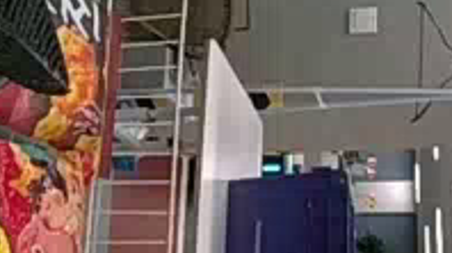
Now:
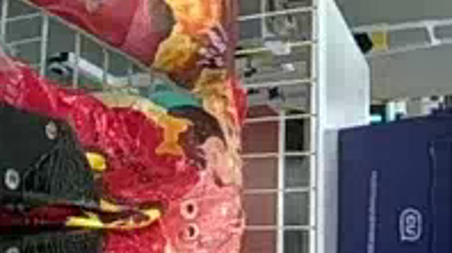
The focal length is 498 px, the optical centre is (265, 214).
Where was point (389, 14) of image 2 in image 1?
[285, 77]
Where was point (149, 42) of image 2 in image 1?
[29, 121]
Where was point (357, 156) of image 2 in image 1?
[244, 205]
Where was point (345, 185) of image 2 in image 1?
[233, 233]
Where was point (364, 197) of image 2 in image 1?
[249, 244]
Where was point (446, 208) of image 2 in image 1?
out of view
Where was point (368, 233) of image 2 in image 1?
out of view
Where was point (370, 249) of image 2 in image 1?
out of view
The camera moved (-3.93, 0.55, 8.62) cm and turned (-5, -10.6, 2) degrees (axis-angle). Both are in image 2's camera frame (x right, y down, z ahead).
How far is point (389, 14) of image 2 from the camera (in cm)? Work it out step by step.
In image 1: (285, 77)
Lens distortion: small
With the camera's turn undone = (285, 77) rotated by (5, 10.6, -2) degrees = (375, 23)
Shift in x = 375 - 389 = -14 px
Pixels from centre = 375 - 265 = 110 px
Depth = (focal length * move right - pixels from centre * move ahead) / shift = (498 * (-3.93) - 110 * 8.62) / (-14) = (-1957.14 - 948.2) / (-14) = -2905.34 / (-14) = 207.5 cm
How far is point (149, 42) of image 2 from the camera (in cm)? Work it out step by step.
In image 1: (29, 121)
Lens distortion: small
With the camera's turn undone = (29, 121) rotated by (5, 10.6, -2) degrees = (127, 89)
Shift in y = 89 - 42 = 47 px
Pixels from centre = 89 - 214 = -125 px
Depth = (focal length * move down - pixels from centre * move ahead) / shift = (498 * 0.55 - (-125) * 8.62) / 47 = (273.9 - (-1077.5)) / 47 = 1351.4 / 47 = 28.8 cm
